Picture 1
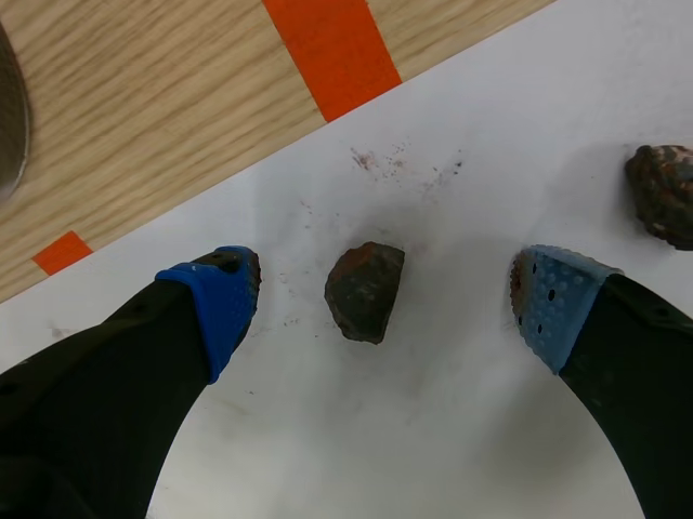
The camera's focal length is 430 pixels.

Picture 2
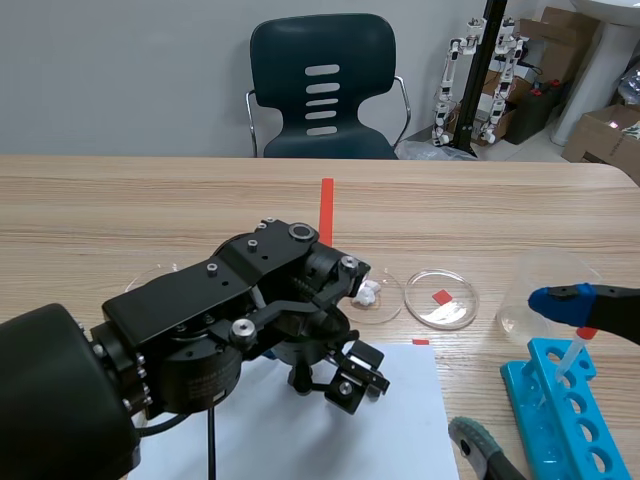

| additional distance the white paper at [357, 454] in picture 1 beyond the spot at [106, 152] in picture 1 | 5 cm |
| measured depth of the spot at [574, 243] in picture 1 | 11 cm |
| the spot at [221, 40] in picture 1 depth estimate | 10 cm |
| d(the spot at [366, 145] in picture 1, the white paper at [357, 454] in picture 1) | 11 cm |
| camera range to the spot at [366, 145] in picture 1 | 10 cm |
